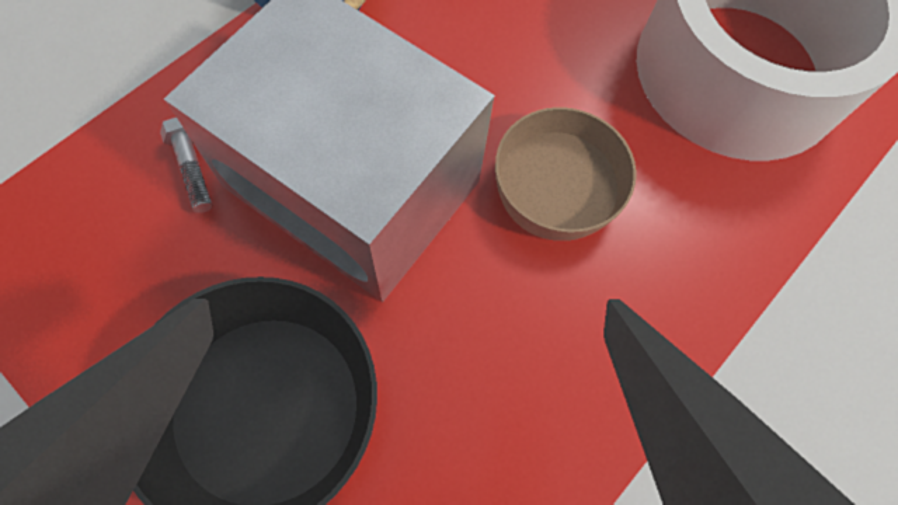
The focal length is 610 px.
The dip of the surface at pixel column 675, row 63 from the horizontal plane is 90°.
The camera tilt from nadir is 21°.
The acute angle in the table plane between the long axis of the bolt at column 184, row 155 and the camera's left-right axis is 67°.
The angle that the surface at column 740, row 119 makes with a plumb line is 0°.
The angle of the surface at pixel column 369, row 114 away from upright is 90°.
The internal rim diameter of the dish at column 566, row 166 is 6 centimeters.
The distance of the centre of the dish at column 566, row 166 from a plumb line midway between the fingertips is 10 centimeters.
